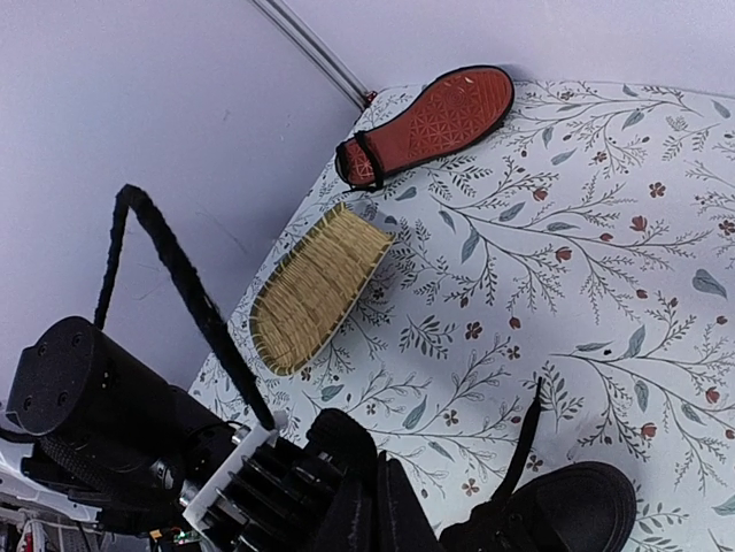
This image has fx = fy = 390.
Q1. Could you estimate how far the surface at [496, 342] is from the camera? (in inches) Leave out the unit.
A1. 12.5

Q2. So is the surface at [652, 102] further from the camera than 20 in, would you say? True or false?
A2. False

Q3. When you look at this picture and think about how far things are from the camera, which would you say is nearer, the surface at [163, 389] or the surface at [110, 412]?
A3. surface at [110, 412]

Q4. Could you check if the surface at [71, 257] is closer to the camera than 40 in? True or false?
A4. True

